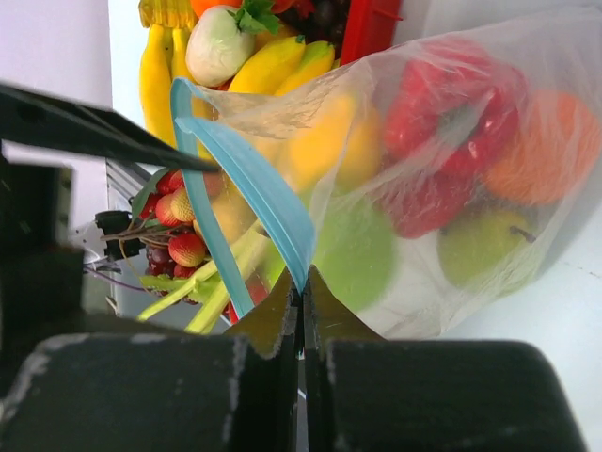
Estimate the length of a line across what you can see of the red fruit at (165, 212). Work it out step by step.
True size ≈ 3.4 cm
Edge pixels: (161, 197), (170, 226)
Size in pixels = √((170 − 161)² + (226 − 197)²) = 30 px
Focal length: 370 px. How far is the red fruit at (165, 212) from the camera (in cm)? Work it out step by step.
Depth = focal length × true size ÷ size in pixels = 370 × 3.4 ÷ 30 = 41.9 cm
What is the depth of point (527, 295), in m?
0.31
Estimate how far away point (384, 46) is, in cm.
32.9
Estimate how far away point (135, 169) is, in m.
0.83
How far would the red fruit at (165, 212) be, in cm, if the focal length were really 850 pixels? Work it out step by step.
Depth = focal length × true size ÷ size in pixels = 850 × 3.4 ÷ 30 = 96.3 cm
